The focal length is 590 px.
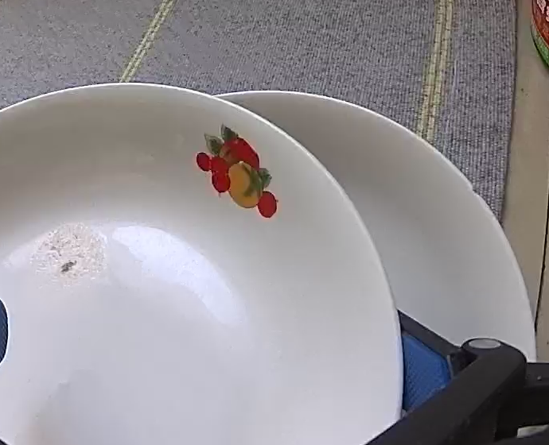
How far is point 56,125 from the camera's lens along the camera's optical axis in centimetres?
16.4

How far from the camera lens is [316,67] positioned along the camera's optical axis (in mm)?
251

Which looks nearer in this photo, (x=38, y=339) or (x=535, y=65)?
(x=38, y=339)

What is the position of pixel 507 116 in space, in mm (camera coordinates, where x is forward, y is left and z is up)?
(215, -91, 39)

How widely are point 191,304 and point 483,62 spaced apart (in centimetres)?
15.6

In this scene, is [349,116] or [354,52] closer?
[349,116]

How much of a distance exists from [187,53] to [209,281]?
154 millimetres

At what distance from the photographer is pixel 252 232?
0.498 ft

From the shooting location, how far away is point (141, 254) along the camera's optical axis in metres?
0.164

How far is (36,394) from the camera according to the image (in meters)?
0.152

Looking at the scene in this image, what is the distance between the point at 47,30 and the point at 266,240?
0.802 feet

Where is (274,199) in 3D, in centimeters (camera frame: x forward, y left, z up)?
(14.7, 0.0, 0.6)

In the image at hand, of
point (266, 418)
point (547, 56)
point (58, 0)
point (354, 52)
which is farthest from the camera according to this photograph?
point (58, 0)

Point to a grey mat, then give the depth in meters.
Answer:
[205, 6], 0.289 meters

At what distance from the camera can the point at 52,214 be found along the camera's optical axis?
0.171 metres

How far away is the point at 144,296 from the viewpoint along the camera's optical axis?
16.2cm

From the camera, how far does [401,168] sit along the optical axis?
0.528ft
